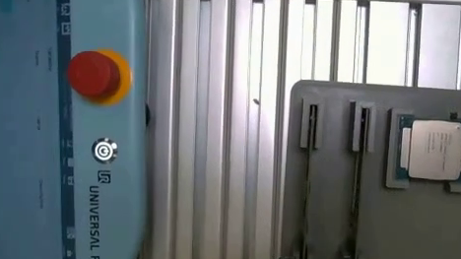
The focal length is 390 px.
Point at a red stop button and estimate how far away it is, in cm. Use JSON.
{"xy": [93, 72], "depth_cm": 23.8}
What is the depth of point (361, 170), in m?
0.289
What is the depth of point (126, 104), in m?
0.260
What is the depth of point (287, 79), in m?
0.300
